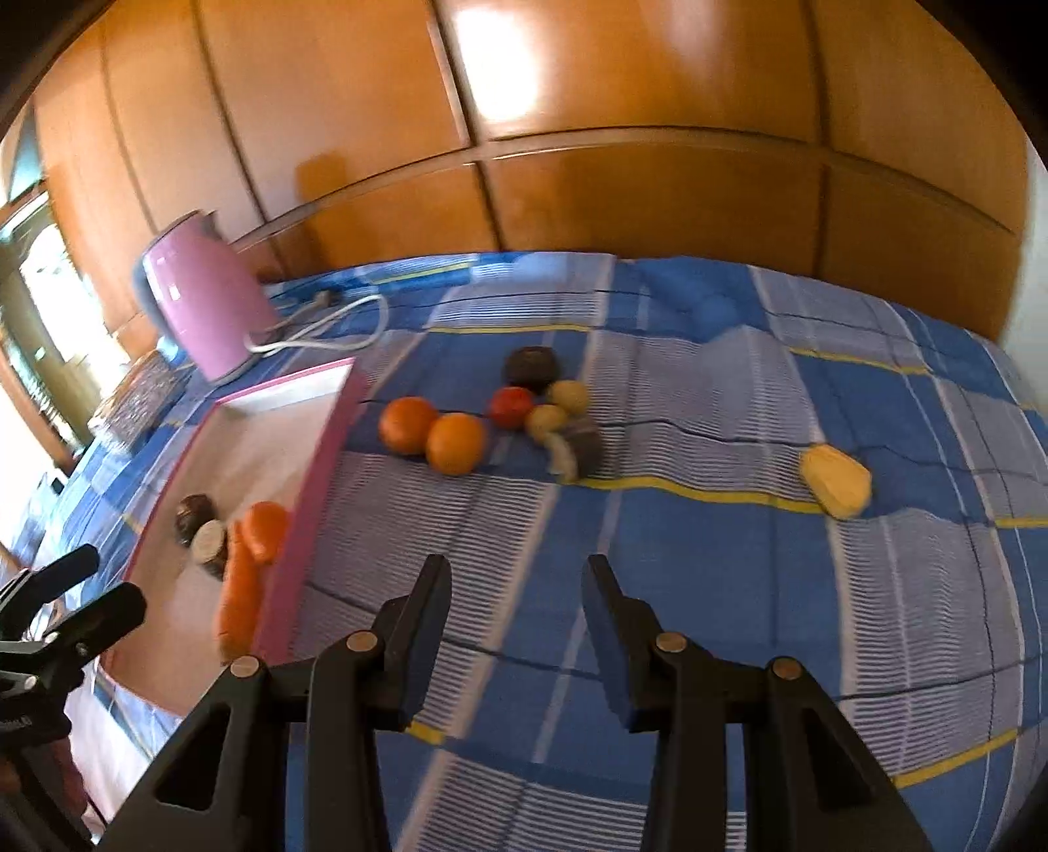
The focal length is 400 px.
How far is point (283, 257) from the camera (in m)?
0.526
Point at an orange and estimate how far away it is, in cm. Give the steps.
Pixel: (456, 442)
Edge pixels: (449, 475), (462, 413)
Size in pixels = √((462 - 449)² + (475 - 413)²) = 63 px
Real size ≈ 3.9 cm
Depth = focal length × real size / size in pixels = 400 × 3.9 / 63 = 24.8 cm
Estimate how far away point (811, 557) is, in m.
0.164
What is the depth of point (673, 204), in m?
0.352
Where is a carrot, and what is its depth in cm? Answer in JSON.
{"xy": [242, 587], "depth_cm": 18.7}
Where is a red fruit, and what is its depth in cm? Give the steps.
Pixel: (511, 404)
Edge pixels: (499, 427), (521, 387)
Size in pixels = √((521 - 499)² + (427 - 387)²) = 46 px
Real size ≈ 3.0 cm
Depth = focal length × real size / size in pixels = 400 × 3.0 / 46 = 26.1 cm
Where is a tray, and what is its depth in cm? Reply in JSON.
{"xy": [267, 442], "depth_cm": 31.4}
